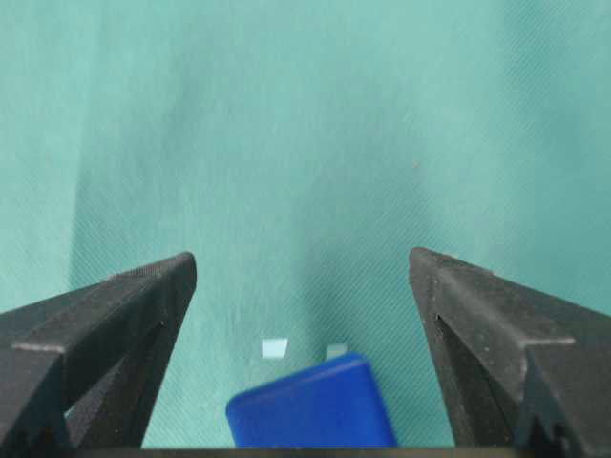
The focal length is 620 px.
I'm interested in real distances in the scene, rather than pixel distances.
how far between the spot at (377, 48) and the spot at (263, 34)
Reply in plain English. The distance separating the spot at (377, 48) and the spot at (263, 34) is roughly 43 mm.
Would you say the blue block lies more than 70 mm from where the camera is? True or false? true
